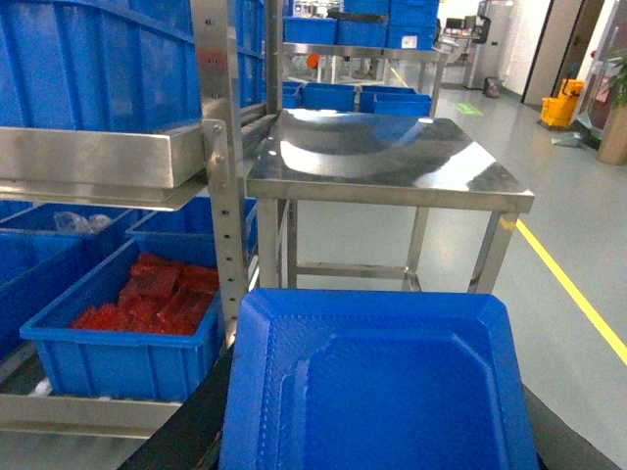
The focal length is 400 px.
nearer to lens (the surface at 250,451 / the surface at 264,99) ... surface at 250,451
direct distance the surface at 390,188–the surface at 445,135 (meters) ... 0.46
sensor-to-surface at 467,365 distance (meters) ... 0.06
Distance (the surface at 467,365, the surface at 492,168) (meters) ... 0.90
